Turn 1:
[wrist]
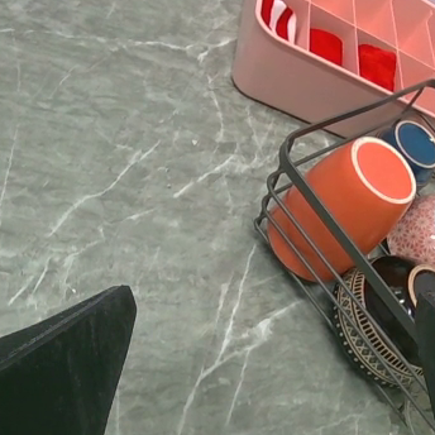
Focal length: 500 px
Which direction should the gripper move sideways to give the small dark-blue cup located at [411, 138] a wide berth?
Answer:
left
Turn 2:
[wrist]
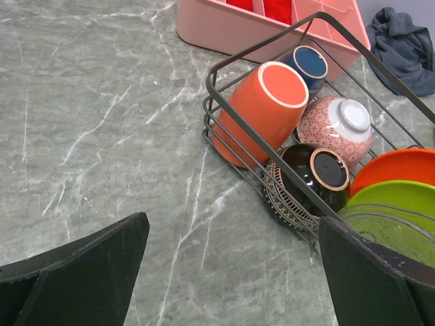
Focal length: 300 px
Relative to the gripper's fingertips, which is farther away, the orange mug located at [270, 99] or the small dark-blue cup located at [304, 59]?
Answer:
small dark-blue cup
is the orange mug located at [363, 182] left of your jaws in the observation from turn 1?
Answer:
No.
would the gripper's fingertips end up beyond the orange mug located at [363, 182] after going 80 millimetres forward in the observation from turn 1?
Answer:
No.
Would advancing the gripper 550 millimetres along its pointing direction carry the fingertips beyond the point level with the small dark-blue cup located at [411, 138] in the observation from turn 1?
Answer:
Yes.
